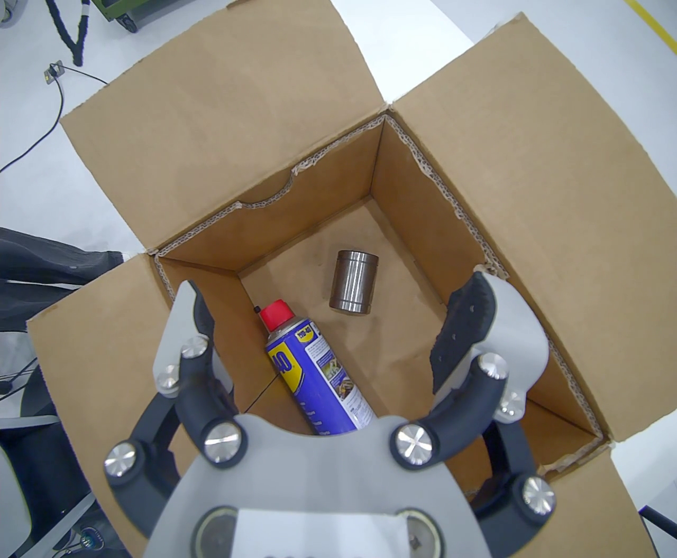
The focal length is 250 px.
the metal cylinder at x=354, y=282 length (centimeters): 7.4
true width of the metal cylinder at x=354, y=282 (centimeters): 4.8
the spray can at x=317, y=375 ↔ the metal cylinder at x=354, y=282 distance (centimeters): 10.8
